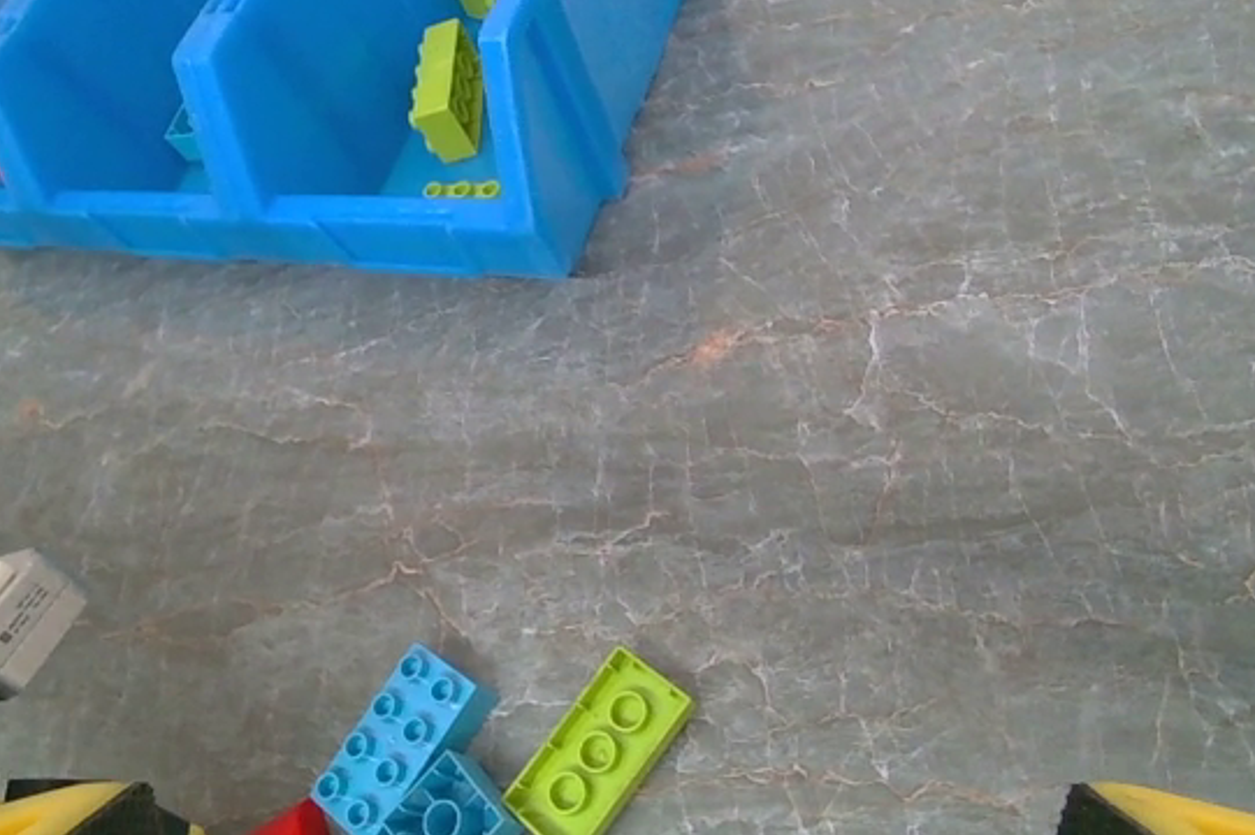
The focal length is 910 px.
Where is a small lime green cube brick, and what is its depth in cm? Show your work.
Pixel: (446, 114)
Edges: (441, 158), (458, 22)
Size in pixels = √((458 − 441)² + (158 − 22)²) = 137 px
Real size ≈ 6.9 cm
Distance = focal length × real size / size in pixels = 910 × 6.9 / 137 = 45.8 cm
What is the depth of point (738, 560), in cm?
31.7
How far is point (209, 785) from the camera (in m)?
0.350
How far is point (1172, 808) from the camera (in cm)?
8.3
